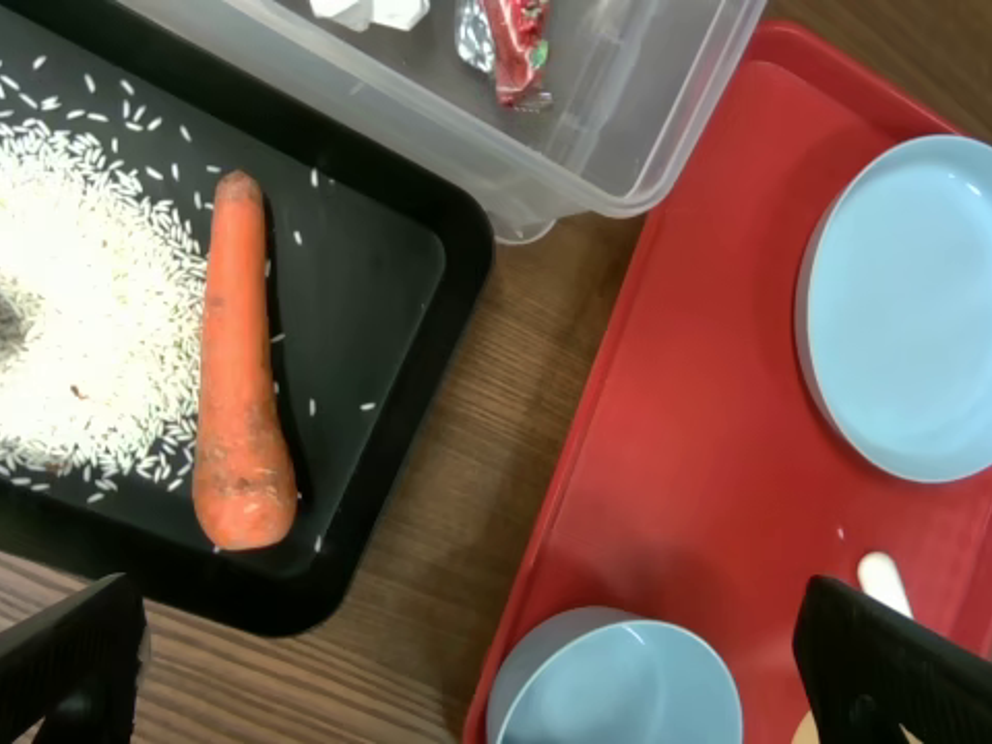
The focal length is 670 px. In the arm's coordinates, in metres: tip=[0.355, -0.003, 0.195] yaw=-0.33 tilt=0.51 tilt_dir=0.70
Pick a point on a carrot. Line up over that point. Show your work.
Carrot: at (242, 494)
Where the gripper would land: (345, 438)
Offset right in the picture ~ -0.040 m
Offset up in the picture ~ -0.015 m
Picture right, in the arm's axes = (cos(yaw), sin(yaw)) = (cos(-0.33), sin(-0.33)) = (0.946, -0.324)
Picture up, in the arm's axes = (-sin(yaw), cos(yaw)) = (0.324, 0.946)
Move = offset right * picture right + offset up * picture up = -0.040 * (0.946, -0.324) + (-0.015) * (0.324, 0.946) = (-0.043, -0.001) m
Goal = tip + move = (0.355, -0.003) + (-0.043, -0.001) = (0.312, -0.004) m
Distance to move = sqrt((-0.043)**2 + (-0.001)**2) = 0.043 m
Lined up before the move (within 0.02 m)? 0.043 >= 0.02, so no
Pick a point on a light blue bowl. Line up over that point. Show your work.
Light blue bowl: at (610, 678)
Where the gripper would land: (345, 438)
Offset right in the picture ~ 0.128 m
Offset up in the picture ~ -0.122 m
Picture right, in the arm's axes = (cos(yaw), sin(yaw)) = (cos(-0.33), sin(-0.33)) = (0.946, -0.324)
Picture up, in the arm's axes = (-sin(yaw), cos(yaw)) = (0.324, 0.946)
Move = offset right * picture right + offset up * picture up = 0.128 * (0.946, -0.324) + (-0.122) * (0.324, 0.946) = (0.082, -0.157) m
Goal = tip + move = (0.355, -0.003) + (0.082, -0.157) = (0.437, -0.160) m
Distance to move = sqrt(0.082**2 + (-0.157)**2) = 0.177 m
Lined up before the move (within 0.02 m)? 0.177 >= 0.02, so no
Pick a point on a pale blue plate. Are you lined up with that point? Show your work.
Pale blue plate: at (933, 290)
Where the gripper would land: (345, 438)
Offset right in the picture ~ 0.326 m
Offset up in the picture ~ 0.077 m
Picture right, in the arm's axes = (cos(yaw), sin(yaw)) = (cos(-0.33), sin(-0.33)) = (0.946, -0.324)
Picture up, in the arm's axes = (-sin(yaw), cos(yaw)) = (0.324, 0.946)
Move = offset right * picture right + offset up * picture up = 0.326 * (0.946, -0.324) + 0.077 * (0.324, 0.946) = (0.333, -0.033) m
Goal = tip + move = (0.355, -0.003) + (0.333, -0.033) = (0.688, -0.036) m
Distance to move = sqrt(0.333**2 + (-0.033)**2) = 0.335 m
Lined up (within 0.02 m)? 0.335 >= 0.02, so no
